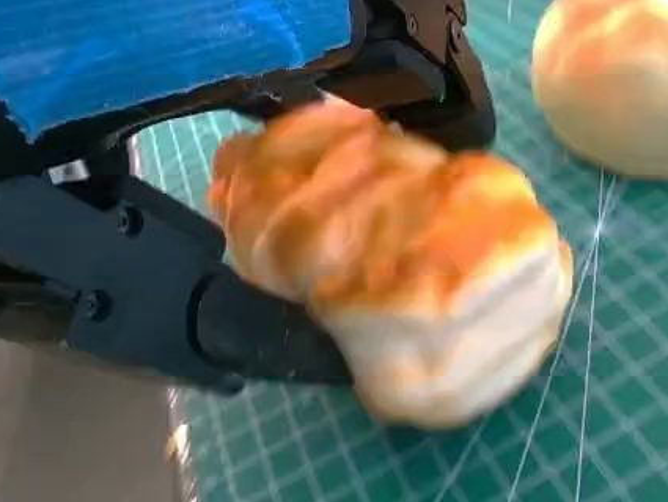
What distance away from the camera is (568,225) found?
171 millimetres

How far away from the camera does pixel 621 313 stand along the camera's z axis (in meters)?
0.148

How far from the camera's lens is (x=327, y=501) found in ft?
0.477

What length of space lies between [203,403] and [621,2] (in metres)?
0.158

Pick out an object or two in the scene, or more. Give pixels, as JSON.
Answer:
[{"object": "held roll", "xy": [392, 260]}]

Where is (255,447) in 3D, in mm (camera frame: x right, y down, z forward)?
(-20, 51, 162)

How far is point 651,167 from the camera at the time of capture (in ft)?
0.543

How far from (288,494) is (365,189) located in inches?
3.03

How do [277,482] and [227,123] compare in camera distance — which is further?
[227,123]

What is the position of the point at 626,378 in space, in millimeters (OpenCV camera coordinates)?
(67, 29, 138)

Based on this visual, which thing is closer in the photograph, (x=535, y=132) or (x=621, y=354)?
(x=621, y=354)

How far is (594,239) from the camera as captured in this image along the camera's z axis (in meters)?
0.164

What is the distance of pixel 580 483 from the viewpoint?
127 millimetres

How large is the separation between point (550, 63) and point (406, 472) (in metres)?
0.120

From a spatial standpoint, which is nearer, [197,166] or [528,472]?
[528,472]

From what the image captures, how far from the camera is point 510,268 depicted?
114 mm

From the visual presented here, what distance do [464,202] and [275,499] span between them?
8.5 cm

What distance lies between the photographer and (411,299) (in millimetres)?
109
